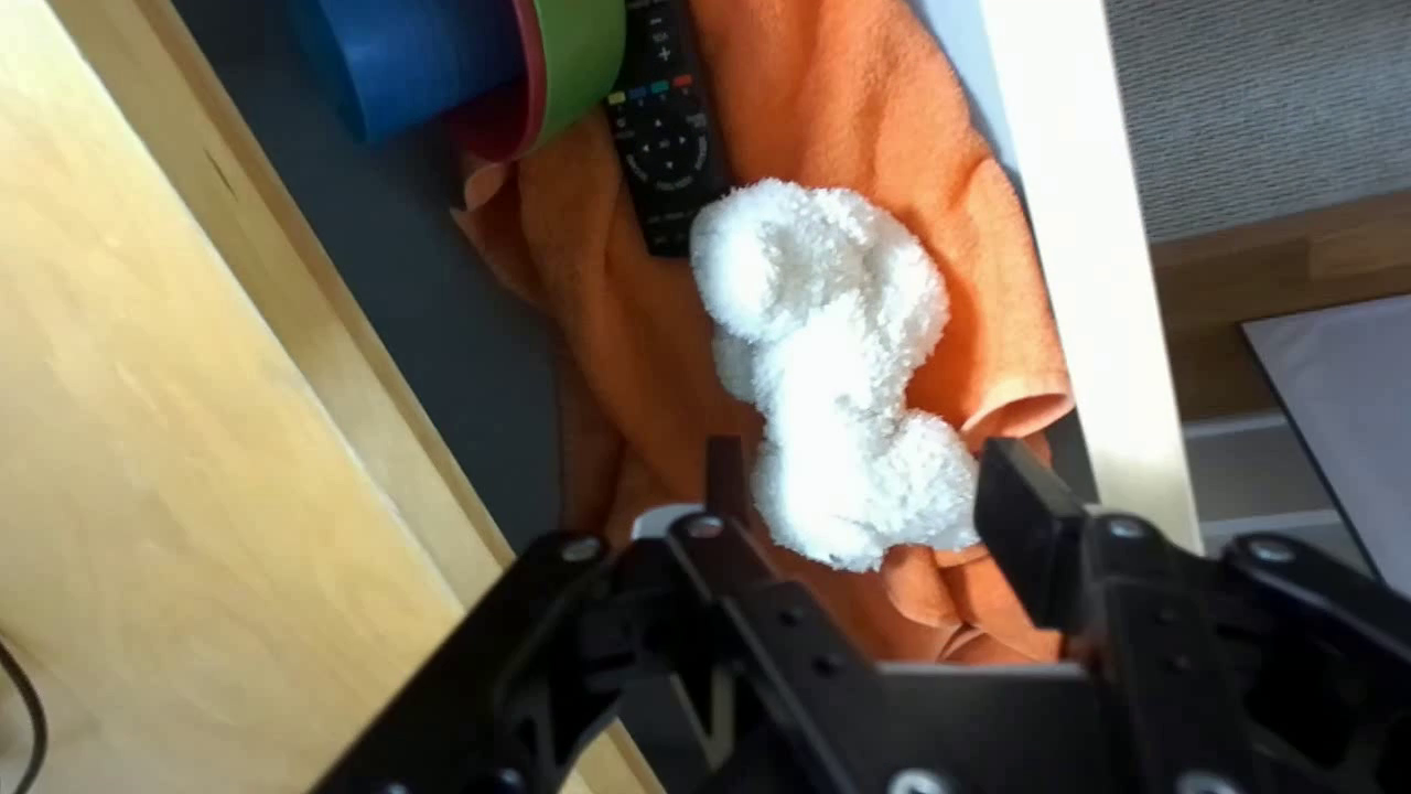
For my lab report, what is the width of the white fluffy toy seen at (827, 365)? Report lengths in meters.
~0.090 m
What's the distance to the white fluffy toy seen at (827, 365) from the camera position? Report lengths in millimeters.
~325 mm
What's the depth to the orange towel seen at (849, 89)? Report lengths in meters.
~0.343 m
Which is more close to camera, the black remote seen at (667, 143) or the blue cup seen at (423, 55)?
the blue cup
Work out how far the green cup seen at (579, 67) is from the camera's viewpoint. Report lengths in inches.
~12.1 in
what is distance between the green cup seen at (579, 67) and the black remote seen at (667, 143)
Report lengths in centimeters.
~6.0 cm
